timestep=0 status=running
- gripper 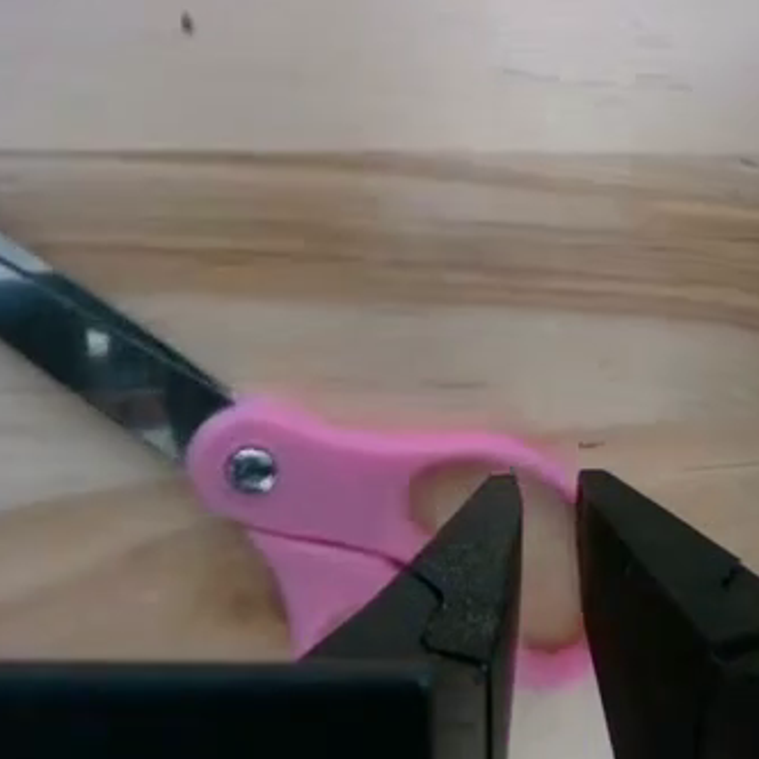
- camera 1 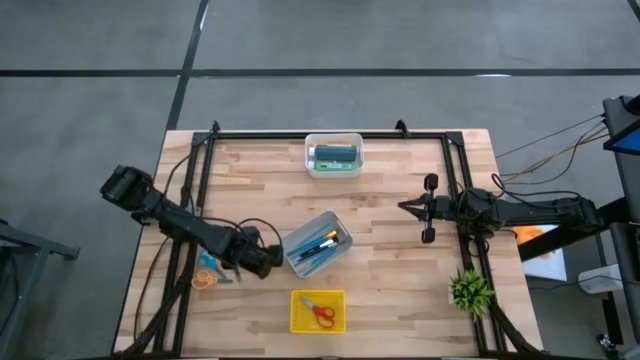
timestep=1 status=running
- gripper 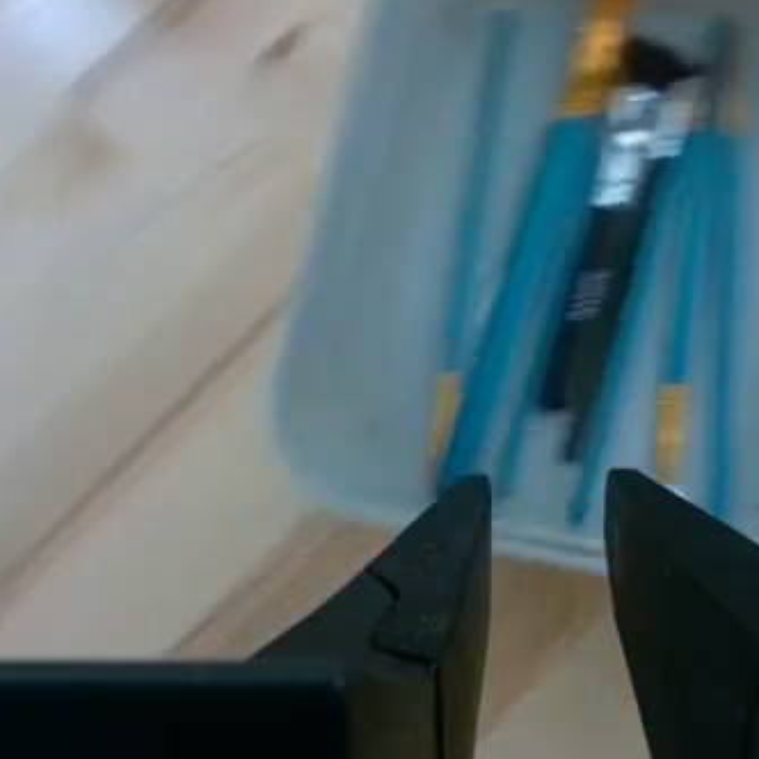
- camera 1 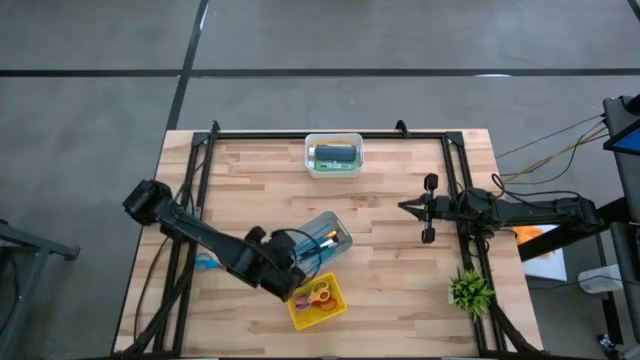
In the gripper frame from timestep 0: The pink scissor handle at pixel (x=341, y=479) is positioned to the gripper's left.
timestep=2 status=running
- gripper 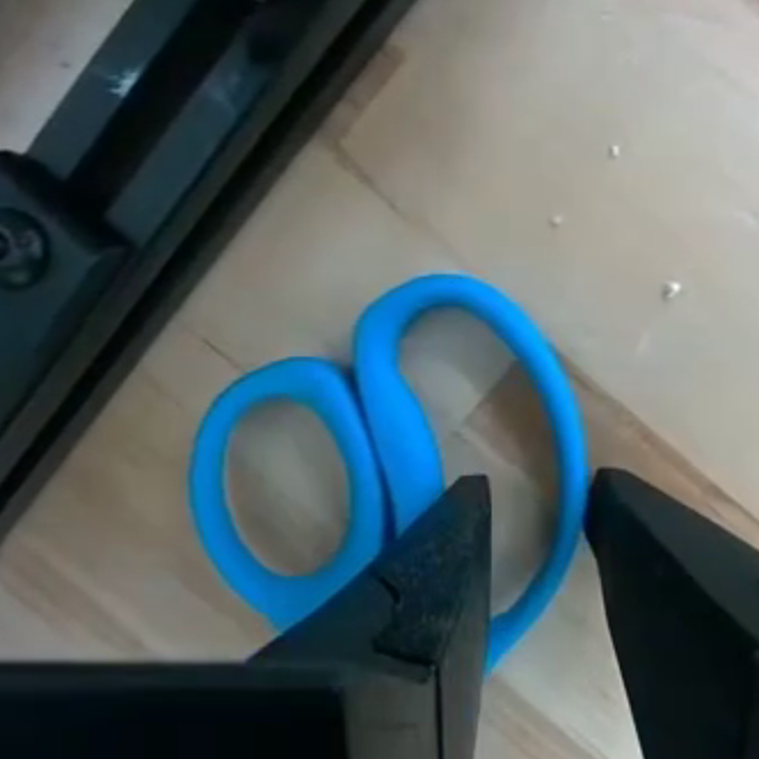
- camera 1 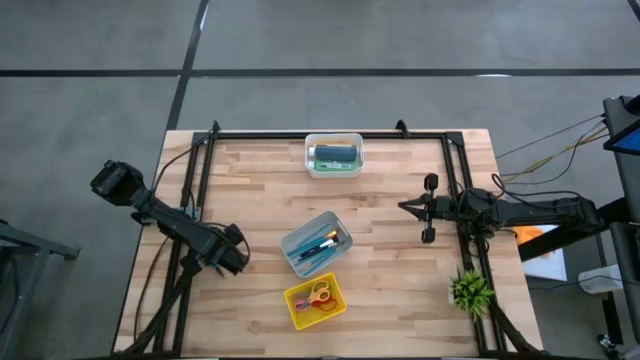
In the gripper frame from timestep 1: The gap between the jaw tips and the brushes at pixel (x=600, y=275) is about 13.4 centimeters.
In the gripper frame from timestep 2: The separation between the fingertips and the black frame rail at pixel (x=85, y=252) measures 6.9 centimeters.
